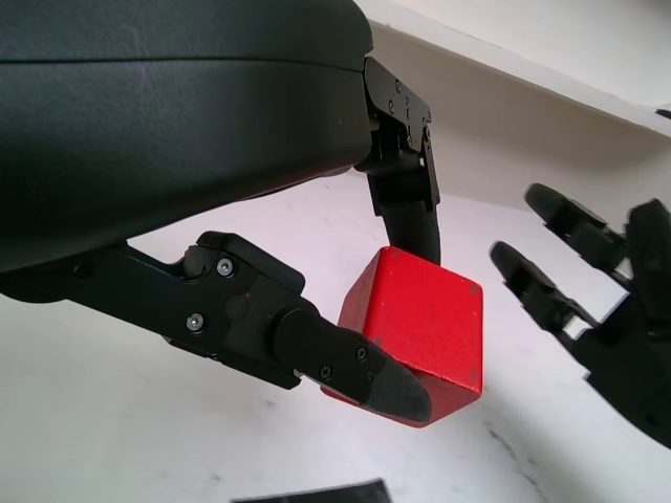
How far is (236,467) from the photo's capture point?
0.645ft

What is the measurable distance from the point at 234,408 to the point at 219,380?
0.021m

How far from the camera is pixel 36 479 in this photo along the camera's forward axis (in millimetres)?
170

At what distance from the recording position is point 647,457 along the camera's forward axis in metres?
0.307

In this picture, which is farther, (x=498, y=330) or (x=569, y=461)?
(x=498, y=330)

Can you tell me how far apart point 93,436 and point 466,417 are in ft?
0.727

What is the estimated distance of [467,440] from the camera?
0.857 feet

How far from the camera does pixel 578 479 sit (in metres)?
0.266

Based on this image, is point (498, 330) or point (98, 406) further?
point (498, 330)

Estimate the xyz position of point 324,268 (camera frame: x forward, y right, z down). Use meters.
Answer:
(0.369, -0.009, 0.019)

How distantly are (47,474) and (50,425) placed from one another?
0.024 m

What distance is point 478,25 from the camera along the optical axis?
53.5cm

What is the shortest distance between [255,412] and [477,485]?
135 mm

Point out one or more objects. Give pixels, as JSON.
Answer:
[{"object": "red block", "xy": [419, 337]}]

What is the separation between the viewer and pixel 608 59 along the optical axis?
59.9 centimetres

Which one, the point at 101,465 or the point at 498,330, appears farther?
the point at 498,330

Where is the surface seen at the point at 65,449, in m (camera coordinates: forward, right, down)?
(0.183, -0.121, 0.091)

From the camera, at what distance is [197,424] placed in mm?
210
